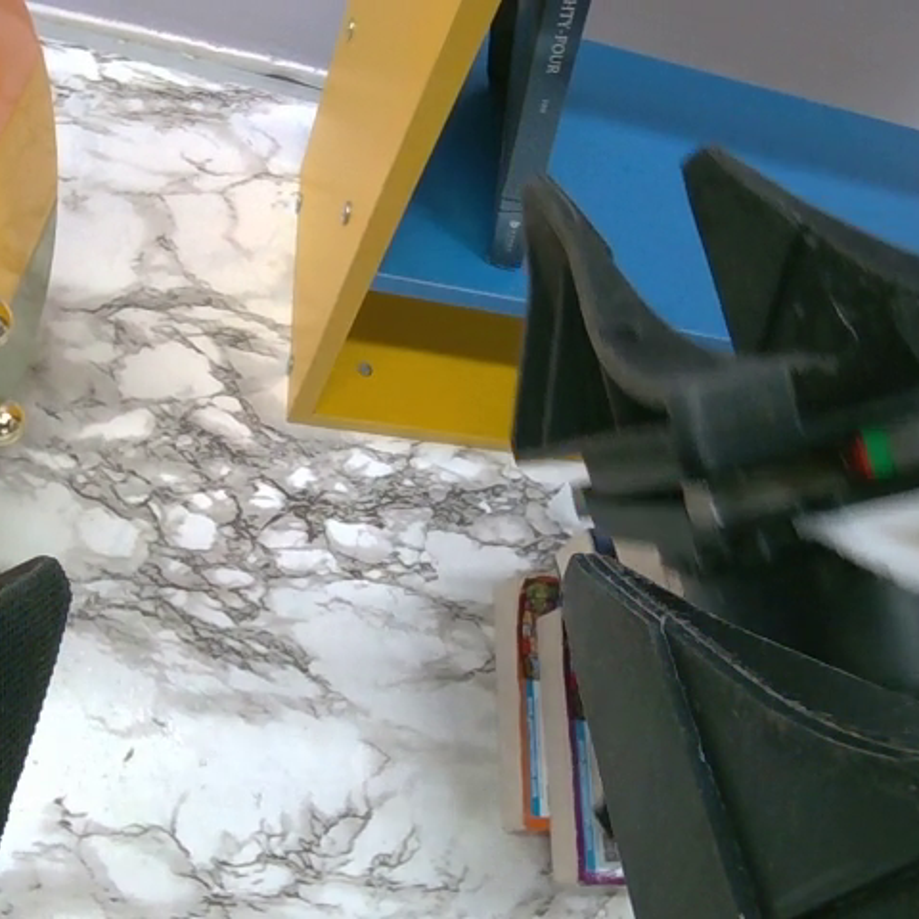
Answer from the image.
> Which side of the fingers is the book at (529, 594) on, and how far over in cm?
10.3 right
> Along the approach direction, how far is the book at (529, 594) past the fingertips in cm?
15.3
